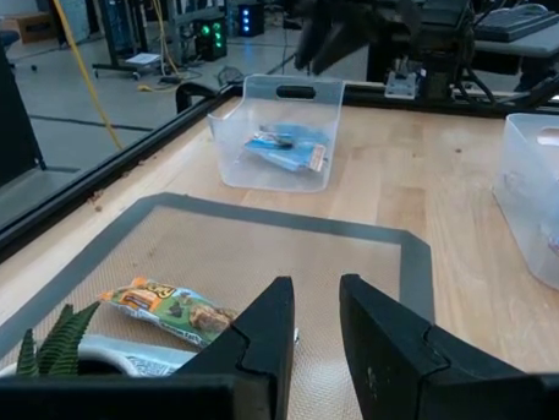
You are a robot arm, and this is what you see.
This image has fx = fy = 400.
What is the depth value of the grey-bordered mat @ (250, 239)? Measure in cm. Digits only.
37
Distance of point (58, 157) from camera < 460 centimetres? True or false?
true
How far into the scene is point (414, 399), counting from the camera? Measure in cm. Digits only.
6
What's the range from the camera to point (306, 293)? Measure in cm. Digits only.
31
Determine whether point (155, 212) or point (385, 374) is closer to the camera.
point (385, 374)
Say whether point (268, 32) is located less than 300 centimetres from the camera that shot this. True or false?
false
